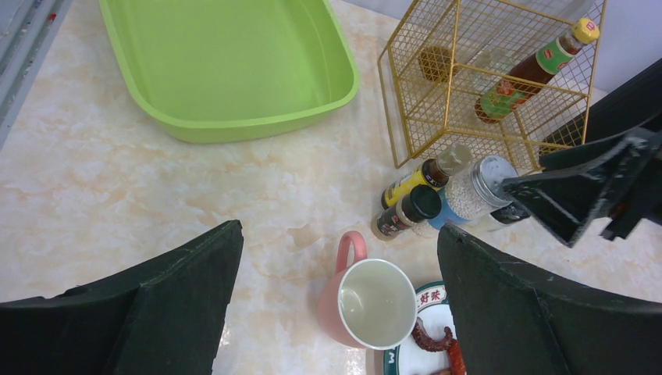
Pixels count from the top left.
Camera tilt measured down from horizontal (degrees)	60
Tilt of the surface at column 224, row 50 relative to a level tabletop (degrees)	1
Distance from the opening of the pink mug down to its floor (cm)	9.9
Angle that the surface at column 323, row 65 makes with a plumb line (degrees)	18
